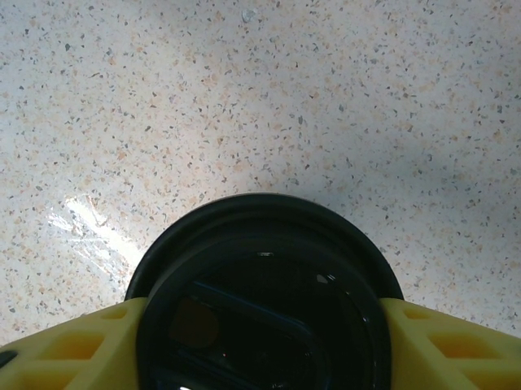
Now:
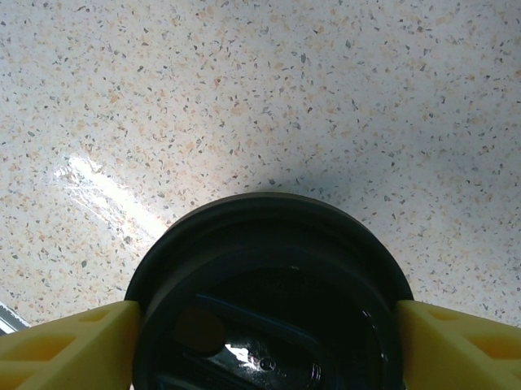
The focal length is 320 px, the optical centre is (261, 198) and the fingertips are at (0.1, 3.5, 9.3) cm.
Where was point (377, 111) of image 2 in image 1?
[370, 168]
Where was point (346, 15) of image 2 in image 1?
[338, 82]
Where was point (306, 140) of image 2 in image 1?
[304, 195]
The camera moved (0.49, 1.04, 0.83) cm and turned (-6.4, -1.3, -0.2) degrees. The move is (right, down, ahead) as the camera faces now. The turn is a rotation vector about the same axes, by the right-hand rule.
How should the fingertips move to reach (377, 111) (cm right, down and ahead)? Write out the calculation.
Match in image 1: (370, 168)
Lens distortion: small
Corrected for the turn = (370, 168) rotated by (6.4, 1.3, 0.2) degrees = (380, 131)
Shift in y = 131 − 111 = 20 px
Pixels from centre = 131 − 198 = -67 px
Depth = (focal length × move down − pixels from centre × move ahead) / shift = (320 × 1.04 − (-67) × 0.83) / 20 = (332.8 − (-55.61)) / 20 = 388.41 / 20 = 19.4 cm
Right of the camera = (x − centre x) × depth / focal length = (377 − 261) × 19.4 / 320 = 7.0 cm
Down from the camera = (y − centre y) × depth / focal length = (111 − 198) × 19.4 / 320 = -5.3 cm
From the fingertips = (right, down, depth) − fingertips = (7.0, -5.3, 19.4) − (0.1, 3.5, 9.3) = (6.9, -8.8, 10.1) cm
Would closing now pinch that exact spot? no
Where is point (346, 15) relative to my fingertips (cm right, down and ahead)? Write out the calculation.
Match in image 1: (338, 82)
Lens distortion: small, but the shift is too small to rely on once the turn is undone
Estimated depth ≈ 17.9 cm
Right of the camera ≈ 4.8 cm
Down from the camera ≈ -10.4 cm
From the fingertips = (right, down, depth) − fingertips = (4.8, -10.4, 17.9) − (0.1, 3.5, 9.3) = (4.7, -13.9, 8.6) cm
Would closing now pinch that exact spot? no
